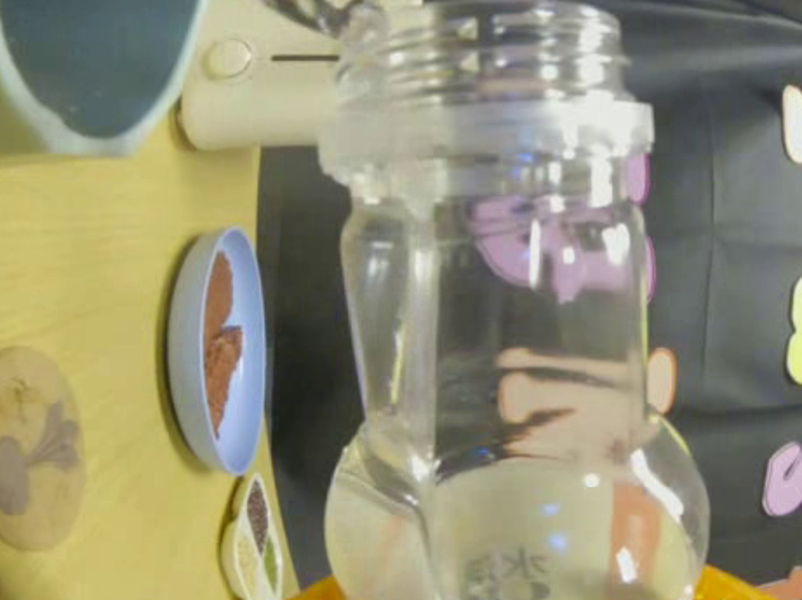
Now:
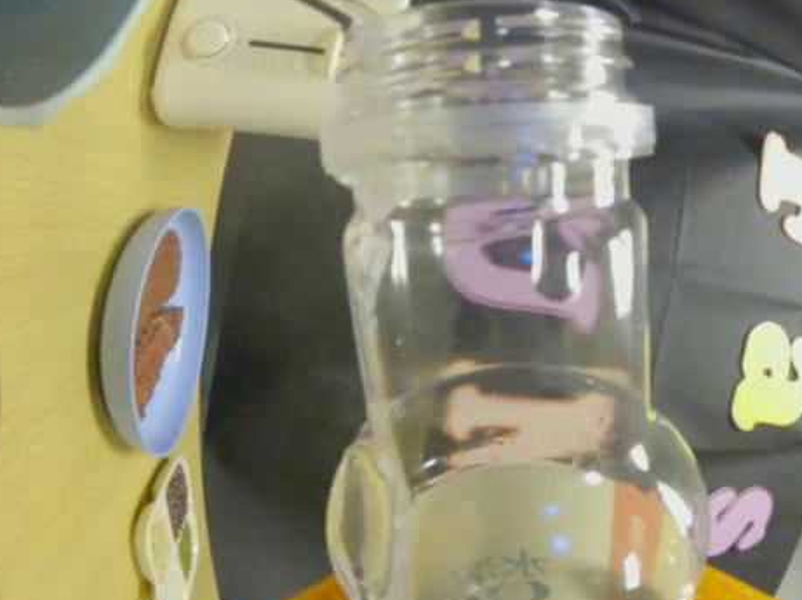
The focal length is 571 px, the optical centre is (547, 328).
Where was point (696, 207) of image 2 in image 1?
[726, 167]
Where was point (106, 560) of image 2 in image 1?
[198, 583]
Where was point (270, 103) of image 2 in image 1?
[297, 115]
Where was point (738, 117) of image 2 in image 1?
[754, 74]
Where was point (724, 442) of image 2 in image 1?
[783, 398]
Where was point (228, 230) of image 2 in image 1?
[270, 246]
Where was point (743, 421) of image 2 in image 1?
[800, 375]
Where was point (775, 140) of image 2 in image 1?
[792, 92]
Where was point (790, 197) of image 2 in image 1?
out of view
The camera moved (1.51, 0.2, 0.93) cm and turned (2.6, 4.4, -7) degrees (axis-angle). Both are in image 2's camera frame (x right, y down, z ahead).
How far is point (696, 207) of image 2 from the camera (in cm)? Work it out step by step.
Match in image 1: (726, 167)
Lens distortion: too large to triangulate
Estimated depth ≈ 107.5 cm
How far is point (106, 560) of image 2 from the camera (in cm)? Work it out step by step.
Match in image 1: (198, 583)
Lens distortion: too large to triangulate
Estimated depth ≈ 30.6 cm
